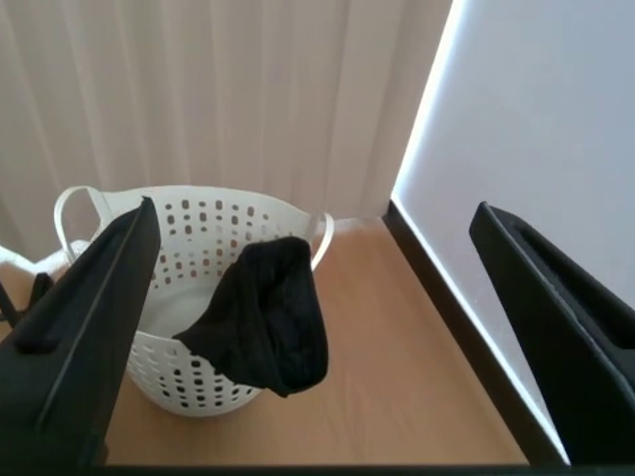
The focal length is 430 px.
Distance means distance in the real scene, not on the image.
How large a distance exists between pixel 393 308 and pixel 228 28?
0.762 meters

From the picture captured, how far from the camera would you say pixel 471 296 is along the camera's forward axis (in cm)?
101.3

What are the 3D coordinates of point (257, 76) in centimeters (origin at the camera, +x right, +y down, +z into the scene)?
(-13.3, -35.8, 93.5)

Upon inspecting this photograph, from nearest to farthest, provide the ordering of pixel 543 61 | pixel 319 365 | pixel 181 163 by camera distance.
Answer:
pixel 319 365 → pixel 543 61 → pixel 181 163

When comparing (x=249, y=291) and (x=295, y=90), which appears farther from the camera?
(x=295, y=90)

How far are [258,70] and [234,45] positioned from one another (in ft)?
0.254

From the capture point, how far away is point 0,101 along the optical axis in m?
0.803

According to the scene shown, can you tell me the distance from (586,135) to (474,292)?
420 millimetres

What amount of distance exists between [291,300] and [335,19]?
629mm

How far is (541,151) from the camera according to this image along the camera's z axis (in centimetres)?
79.1

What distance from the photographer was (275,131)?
1051 mm

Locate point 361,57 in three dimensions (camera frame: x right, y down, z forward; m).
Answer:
(0.101, -0.413, 0.983)

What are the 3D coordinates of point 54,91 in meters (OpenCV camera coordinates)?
(-0.537, -0.300, 0.827)

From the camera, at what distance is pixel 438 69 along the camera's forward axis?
105.7cm

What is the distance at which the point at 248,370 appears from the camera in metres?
0.560

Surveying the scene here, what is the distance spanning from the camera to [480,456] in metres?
0.857

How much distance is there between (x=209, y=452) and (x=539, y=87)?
902 millimetres

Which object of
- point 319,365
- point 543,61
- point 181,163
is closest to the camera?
point 319,365

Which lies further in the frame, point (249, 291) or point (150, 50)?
point (150, 50)

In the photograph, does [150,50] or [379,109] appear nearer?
[150,50]

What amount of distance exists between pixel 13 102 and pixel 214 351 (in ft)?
2.289

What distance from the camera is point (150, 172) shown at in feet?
3.374

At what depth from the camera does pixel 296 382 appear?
1.868 ft
